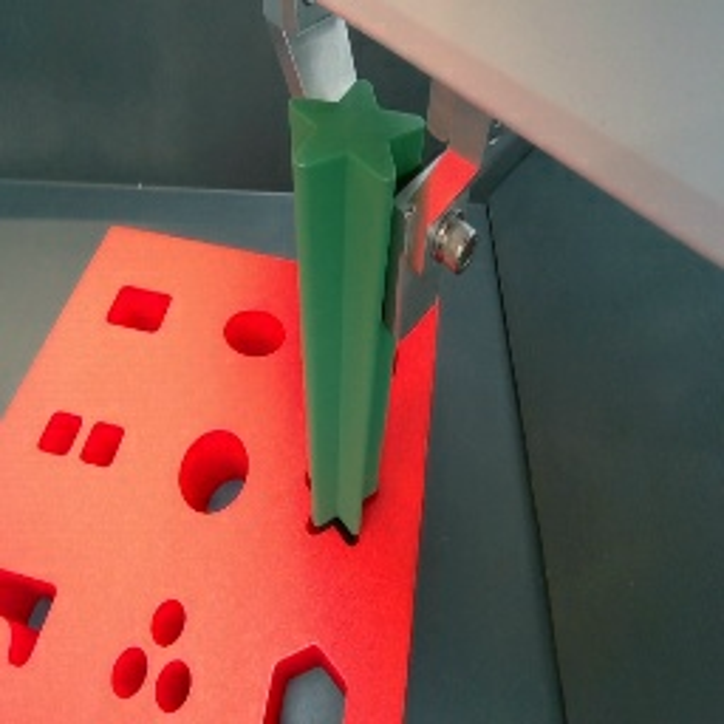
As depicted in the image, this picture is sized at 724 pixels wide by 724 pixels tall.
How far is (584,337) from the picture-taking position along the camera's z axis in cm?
27.9

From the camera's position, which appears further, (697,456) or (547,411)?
(547,411)

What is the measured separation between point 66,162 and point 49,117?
0.095 feet

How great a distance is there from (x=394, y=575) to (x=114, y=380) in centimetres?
17.5

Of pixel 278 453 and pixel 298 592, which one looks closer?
pixel 298 592

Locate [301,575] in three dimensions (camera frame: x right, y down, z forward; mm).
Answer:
(-25, 76, 207)

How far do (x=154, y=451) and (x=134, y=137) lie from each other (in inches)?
9.49

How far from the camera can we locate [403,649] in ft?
0.639

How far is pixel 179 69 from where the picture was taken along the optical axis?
13.59 inches

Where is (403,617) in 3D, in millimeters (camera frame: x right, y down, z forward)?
(22, 88, 200)

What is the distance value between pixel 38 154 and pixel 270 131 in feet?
0.677

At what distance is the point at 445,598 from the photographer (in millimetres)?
252

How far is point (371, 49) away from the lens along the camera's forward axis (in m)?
0.336

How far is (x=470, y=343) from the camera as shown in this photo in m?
0.330

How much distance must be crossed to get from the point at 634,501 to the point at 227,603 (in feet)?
0.683

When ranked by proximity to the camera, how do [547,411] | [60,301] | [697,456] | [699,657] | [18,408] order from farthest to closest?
[60,301], [547,411], [18,408], [697,456], [699,657]

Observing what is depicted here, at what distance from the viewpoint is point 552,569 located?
250 mm

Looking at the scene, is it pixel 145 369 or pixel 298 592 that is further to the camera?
pixel 145 369

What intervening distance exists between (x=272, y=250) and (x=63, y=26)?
0.652ft

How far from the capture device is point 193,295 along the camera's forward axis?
27.9 cm

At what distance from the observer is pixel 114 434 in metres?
0.242

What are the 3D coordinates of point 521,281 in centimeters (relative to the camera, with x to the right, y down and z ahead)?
(12.7, -4.6, 33.3)

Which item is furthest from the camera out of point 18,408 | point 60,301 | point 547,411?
point 60,301
